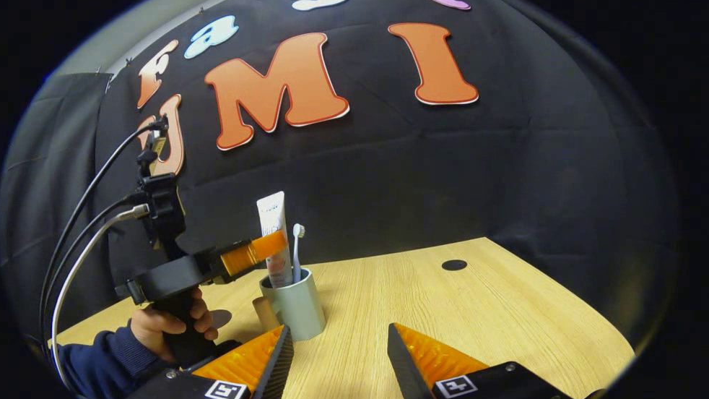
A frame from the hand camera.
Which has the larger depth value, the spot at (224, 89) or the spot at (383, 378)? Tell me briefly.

The spot at (224, 89) is further away.

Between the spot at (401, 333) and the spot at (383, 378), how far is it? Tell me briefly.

Around 12.1 centimeters, point to point.

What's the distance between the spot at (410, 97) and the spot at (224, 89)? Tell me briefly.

They're about 47.5 centimeters apart.

